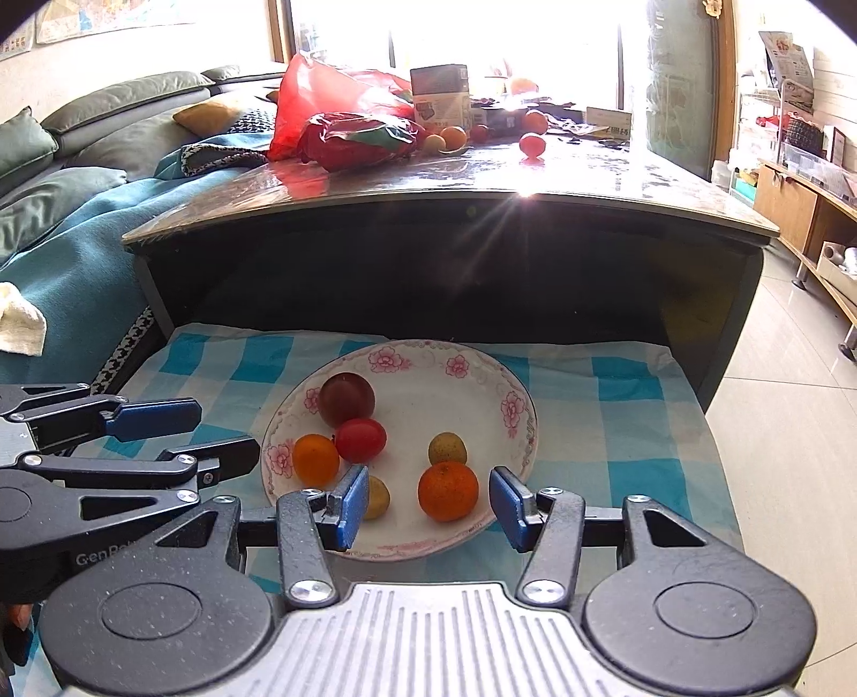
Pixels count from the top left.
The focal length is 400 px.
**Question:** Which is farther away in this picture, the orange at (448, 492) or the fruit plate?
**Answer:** The fruit plate sits farther back.

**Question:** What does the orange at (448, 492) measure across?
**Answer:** The orange at (448, 492): about 3.4 cm.

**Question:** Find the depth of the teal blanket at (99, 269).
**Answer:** 32.6 cm or so.

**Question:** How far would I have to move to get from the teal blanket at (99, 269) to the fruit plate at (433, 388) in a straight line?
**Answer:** The distance is about 40.4 cm.

